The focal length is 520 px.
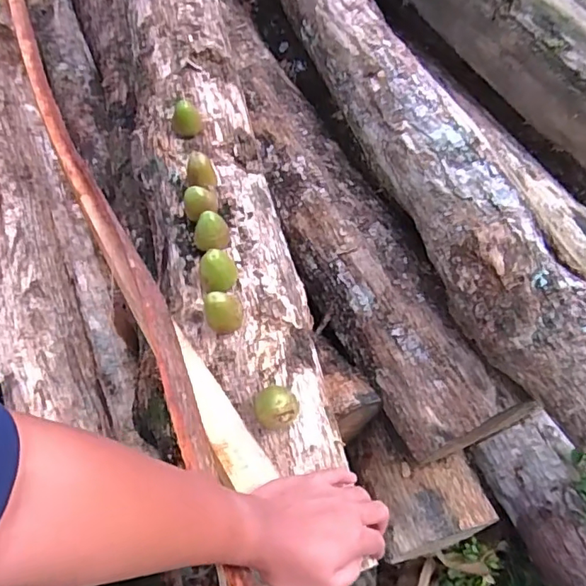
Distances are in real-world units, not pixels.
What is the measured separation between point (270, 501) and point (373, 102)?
23.86 inches

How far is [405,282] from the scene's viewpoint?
76.1cm

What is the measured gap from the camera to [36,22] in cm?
130.3

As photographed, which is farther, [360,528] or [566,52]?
[566,52]

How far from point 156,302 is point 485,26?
72.6 cm

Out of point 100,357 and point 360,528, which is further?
point 100,357

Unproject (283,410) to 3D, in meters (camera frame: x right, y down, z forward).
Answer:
(-0.010, 0.120, 0.534)

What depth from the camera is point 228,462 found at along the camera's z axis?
0.539 m

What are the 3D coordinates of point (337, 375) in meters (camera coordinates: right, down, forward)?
(0.066, 0.121, 0.765)

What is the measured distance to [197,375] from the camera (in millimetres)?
602

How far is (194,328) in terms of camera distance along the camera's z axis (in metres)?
0.636

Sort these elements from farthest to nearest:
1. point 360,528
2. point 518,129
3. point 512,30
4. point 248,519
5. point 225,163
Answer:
point 518,129 > point 512,30 > point 225,163 > point 360,528 > point 248,519

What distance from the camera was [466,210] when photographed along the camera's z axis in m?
0.665

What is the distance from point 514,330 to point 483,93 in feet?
2.027

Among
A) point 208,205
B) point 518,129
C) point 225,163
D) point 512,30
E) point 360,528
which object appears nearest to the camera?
point 360,528

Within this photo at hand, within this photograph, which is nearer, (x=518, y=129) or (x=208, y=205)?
(x=208, y=205)

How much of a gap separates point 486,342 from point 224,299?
1.048 ft

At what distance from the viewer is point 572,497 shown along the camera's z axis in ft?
2.875

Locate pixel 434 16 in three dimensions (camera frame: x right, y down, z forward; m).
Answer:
(0.270, -0.528, 0.995)

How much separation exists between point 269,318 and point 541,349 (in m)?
0.316

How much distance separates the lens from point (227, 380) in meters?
0.609

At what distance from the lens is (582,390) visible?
55.5 cm

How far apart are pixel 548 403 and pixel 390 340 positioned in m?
0.222
